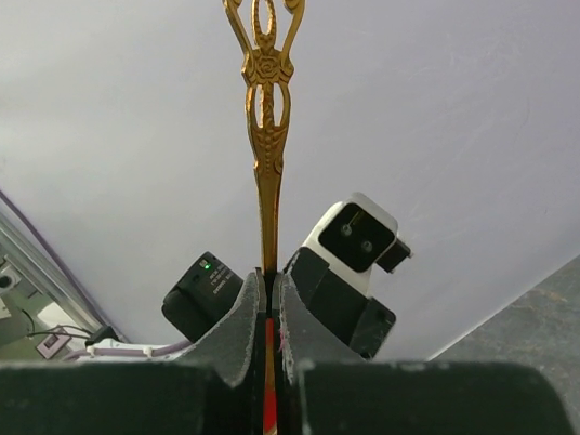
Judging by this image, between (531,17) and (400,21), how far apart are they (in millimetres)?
187

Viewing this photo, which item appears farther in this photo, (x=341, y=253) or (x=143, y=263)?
(x=143, y=263)

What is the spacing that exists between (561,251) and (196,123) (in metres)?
0.634

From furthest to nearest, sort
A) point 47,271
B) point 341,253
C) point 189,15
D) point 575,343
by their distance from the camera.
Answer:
1. point 47,271
2. point 189,15
3. point 575,343
4. point 341,253

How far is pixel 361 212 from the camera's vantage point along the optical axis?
28.8 centimetres

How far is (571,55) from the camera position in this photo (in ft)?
2.072

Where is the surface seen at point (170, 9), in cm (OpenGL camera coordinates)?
(-18.6, 32.3, -65.2)

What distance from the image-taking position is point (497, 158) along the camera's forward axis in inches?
26.57

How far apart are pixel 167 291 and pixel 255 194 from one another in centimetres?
25.1

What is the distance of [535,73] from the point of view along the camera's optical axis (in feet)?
2.103

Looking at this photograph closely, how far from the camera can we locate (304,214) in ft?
2.367

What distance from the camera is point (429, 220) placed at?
707 millimetres

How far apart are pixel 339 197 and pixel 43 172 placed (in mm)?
523

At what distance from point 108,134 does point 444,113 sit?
55.1 cm

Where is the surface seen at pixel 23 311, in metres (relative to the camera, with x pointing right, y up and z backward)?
(-0.522, -0.183, -0.803)

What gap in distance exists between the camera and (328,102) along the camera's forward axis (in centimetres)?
67.5

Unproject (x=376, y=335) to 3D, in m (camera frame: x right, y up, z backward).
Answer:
(0.052, -0.072, -0.256)

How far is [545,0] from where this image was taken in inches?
24.31

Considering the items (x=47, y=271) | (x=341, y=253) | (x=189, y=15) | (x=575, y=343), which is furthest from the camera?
(x=47, y=271)

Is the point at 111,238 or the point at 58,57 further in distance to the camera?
the point at 111,238

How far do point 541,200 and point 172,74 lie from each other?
62.5 centimetres

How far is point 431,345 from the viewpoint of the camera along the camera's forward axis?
75.4 cm

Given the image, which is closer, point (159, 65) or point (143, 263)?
point (159, 65)
